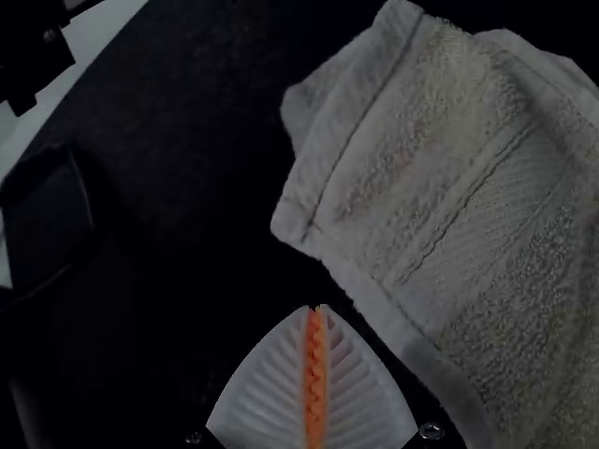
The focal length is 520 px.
Operator: Which of the surface at (219,88) or the surface at (63,142) is the shorter distance from the camera?
Options: the surface at (219,88) | the surface at (63,142)
Robot: the surface at (219,88)
Operator: Which of the surface at (421,148) or the surface at (315,93) is the shorter distance from the camera?
Options: the surface at (315,93) | the surface at (421,148)
Robot: the surface at (421,148)
Operator: Give me the range from the camera to the surface at (412,82).
Options: 3.7 cm | 16.2 cm | 7.8 cm | 33.8 cm
Robot: 16.2 cm
Operator: Give the depth of the surface at (412,167) relative to the camera.
Options: 29.4 cm | 53.6 cm | 97.9 cm | 16.1 cm
Robot: 16.1 cm
